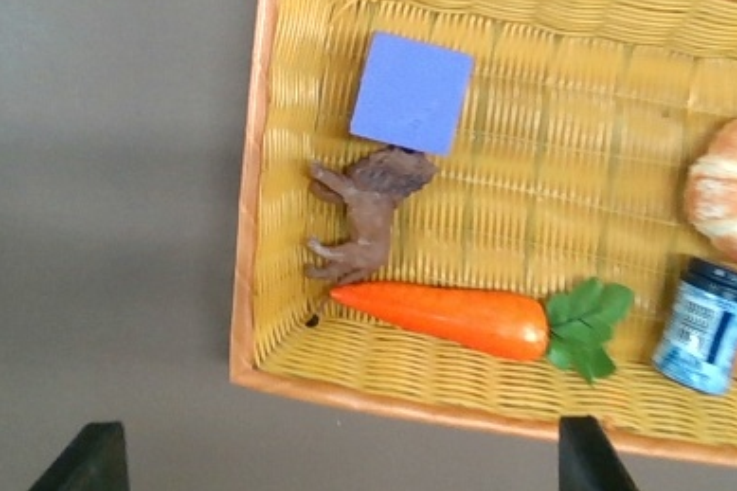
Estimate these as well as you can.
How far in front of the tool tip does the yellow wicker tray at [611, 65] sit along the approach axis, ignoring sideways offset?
Approx. 12.9 inches
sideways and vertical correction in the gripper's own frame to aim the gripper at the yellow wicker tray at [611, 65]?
Right 6.1 inches and up 3.4 inches
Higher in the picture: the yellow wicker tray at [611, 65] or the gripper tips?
The yellow wicker tray at [611, 65]
